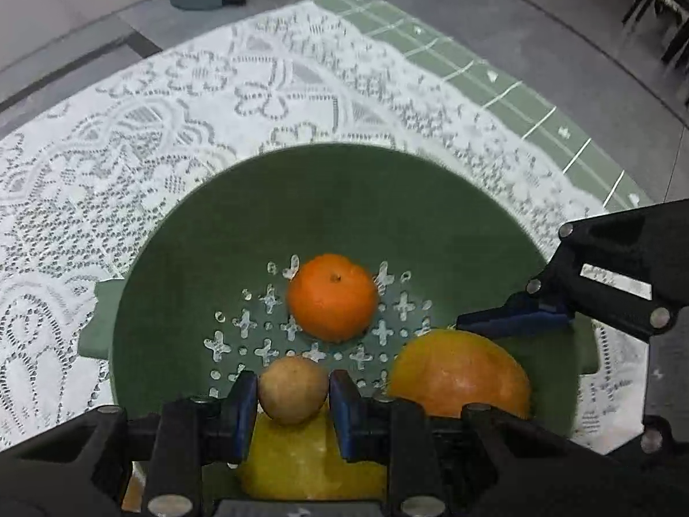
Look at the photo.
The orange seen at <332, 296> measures 5cm across.
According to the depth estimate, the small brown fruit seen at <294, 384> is 15cm from the camera.
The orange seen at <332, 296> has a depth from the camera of 22cm.
